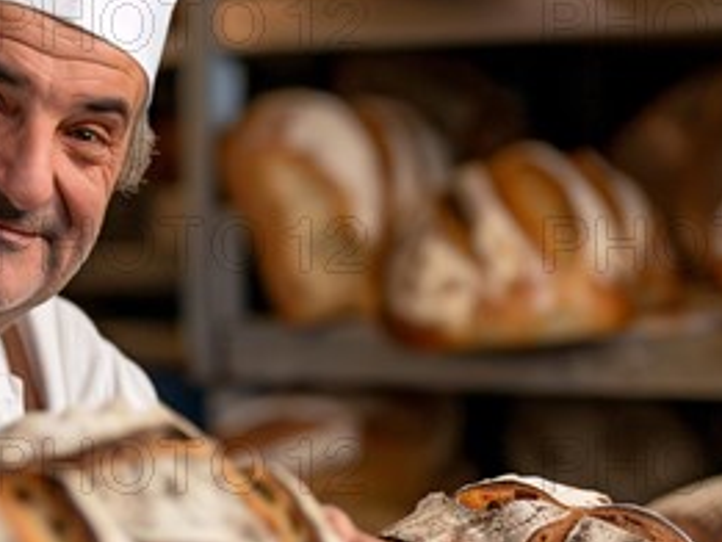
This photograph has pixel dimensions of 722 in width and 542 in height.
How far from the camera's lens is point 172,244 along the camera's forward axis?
367 cm

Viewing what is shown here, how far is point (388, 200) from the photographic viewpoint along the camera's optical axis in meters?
3.39

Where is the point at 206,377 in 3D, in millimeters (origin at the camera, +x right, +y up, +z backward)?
(-261, -179, -3545)

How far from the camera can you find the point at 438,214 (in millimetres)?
3178

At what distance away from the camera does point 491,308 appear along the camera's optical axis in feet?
10.2

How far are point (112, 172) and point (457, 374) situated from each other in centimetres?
144

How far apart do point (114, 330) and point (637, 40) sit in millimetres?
1128

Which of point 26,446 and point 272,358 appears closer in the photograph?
point 26,446

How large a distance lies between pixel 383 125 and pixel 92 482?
2.53 m

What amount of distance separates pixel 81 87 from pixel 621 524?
671 millimetres

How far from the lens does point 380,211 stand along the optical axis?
3.36 m

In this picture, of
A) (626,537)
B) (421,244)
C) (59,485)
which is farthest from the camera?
(421,244)

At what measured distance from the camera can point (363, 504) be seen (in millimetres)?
3445

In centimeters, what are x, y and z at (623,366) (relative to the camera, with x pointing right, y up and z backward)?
(39, -14, -314)

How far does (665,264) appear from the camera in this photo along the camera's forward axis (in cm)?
322

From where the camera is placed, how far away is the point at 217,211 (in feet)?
11.6

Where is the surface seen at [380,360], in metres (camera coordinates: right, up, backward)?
(0.03, -0.14, -3.34)

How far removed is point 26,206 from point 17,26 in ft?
0.51

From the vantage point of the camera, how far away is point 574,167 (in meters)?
3.22

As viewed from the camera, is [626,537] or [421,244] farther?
[421,244]

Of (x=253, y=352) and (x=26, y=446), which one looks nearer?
(x=26, y=446)

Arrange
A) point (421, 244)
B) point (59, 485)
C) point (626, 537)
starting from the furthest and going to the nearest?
point (421, 244)
point (626, 537)
point (59, 485)

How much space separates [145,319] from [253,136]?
96 cm
